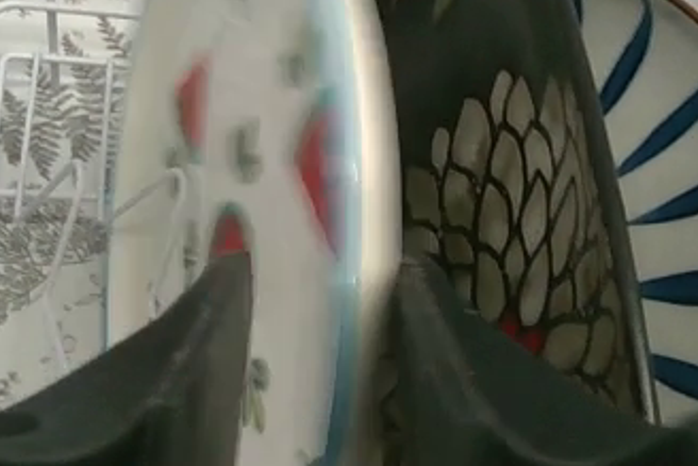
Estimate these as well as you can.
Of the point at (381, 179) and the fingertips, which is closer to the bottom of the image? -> The fingertips
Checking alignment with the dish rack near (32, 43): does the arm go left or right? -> Left
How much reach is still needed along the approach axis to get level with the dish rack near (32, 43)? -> About 19.5 centimeters
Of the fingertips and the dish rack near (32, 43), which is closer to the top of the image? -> The dish rack near (32, 43)
